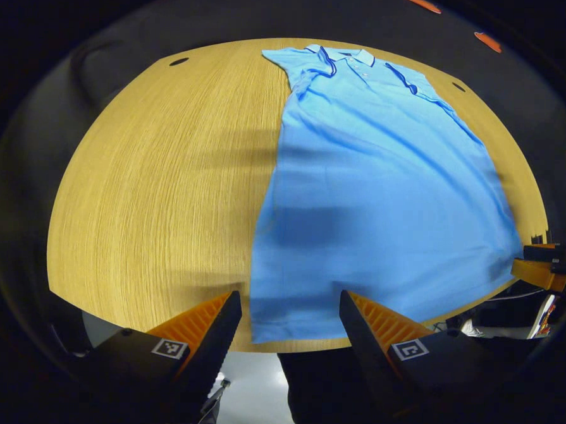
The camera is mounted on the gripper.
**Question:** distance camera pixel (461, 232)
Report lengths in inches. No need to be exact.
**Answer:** approximately 6in

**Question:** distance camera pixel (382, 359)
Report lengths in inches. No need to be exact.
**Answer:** approximately 2in

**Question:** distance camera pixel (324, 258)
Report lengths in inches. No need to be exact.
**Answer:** approximately 6in

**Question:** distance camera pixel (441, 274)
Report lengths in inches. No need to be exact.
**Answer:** approximately 6in

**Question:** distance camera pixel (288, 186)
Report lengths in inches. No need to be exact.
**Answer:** approximately 7in

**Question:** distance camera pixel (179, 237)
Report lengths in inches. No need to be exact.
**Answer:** approximately 7in

